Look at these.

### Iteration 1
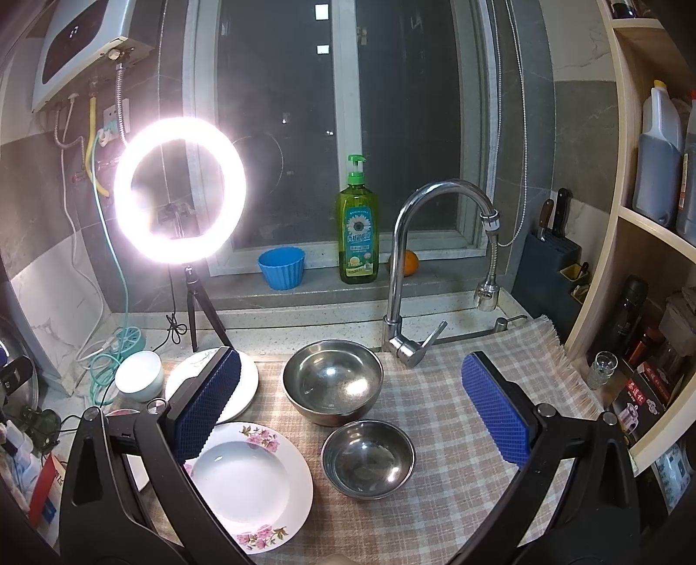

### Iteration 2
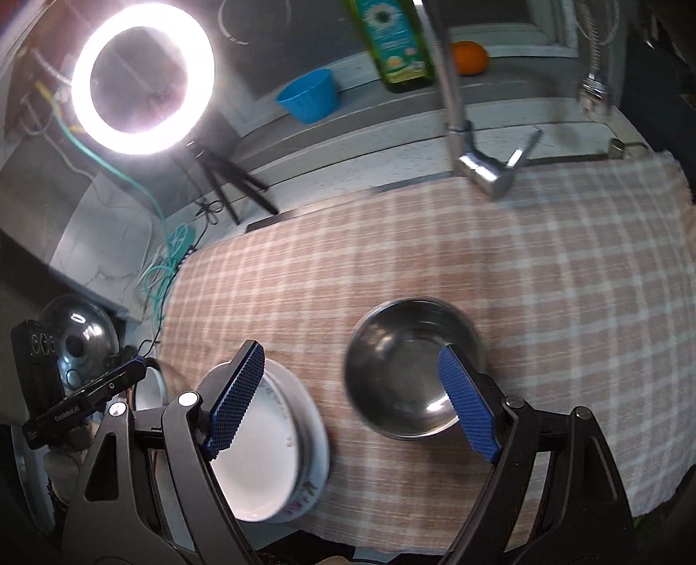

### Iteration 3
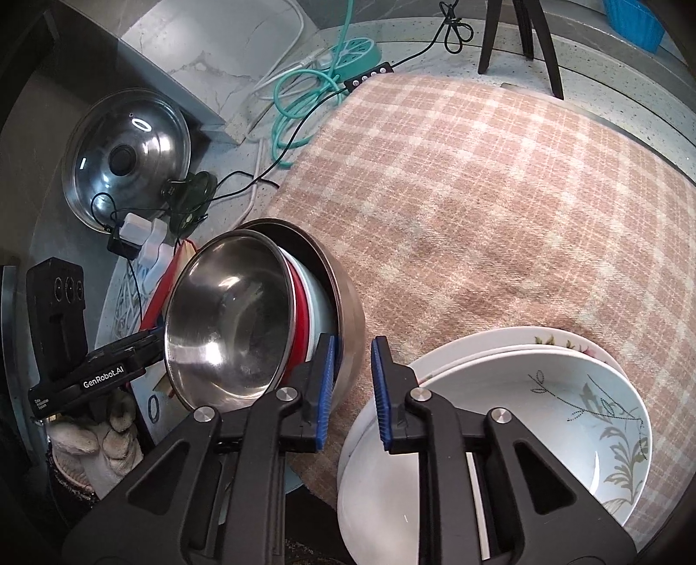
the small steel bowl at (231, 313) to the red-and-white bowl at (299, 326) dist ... 79 mm.
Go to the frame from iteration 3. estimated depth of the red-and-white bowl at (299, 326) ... 110 mm.
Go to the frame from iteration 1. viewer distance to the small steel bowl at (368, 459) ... 286 mm.
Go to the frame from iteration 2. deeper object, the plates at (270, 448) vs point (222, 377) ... The plates at (270, 448).
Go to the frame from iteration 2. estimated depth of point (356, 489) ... 198 mm.
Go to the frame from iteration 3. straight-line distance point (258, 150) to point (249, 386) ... 366 mm.
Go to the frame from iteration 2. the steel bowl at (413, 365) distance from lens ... 216 mm.
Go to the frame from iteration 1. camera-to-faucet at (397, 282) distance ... 428 mm.
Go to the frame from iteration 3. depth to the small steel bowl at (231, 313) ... 164 mm.
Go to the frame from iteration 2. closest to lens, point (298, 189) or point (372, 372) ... Point (372, 372).
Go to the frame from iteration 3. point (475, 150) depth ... 188 mm.
